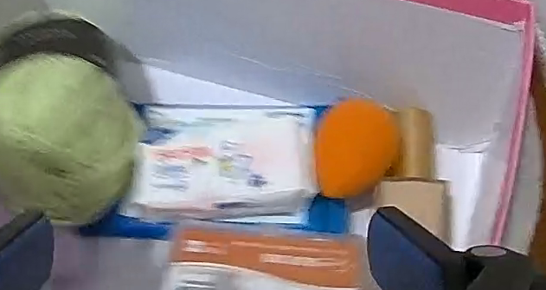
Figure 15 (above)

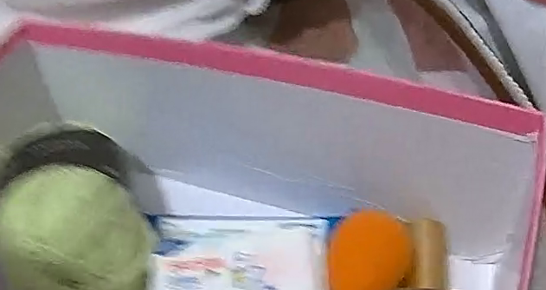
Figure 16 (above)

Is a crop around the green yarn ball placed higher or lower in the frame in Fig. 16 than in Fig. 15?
lower
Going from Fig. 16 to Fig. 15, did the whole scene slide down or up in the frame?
up
